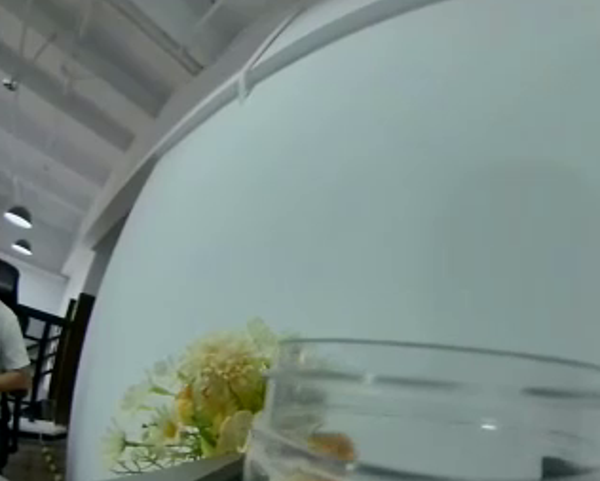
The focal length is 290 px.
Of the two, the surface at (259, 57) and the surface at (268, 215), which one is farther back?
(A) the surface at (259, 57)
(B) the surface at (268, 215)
A
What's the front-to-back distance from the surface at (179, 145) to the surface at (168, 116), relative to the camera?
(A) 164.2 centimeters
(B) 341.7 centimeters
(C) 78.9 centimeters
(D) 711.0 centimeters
C
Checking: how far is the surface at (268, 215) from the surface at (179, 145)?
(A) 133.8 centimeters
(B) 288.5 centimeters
A
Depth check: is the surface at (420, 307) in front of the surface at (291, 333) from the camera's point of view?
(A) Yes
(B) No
A
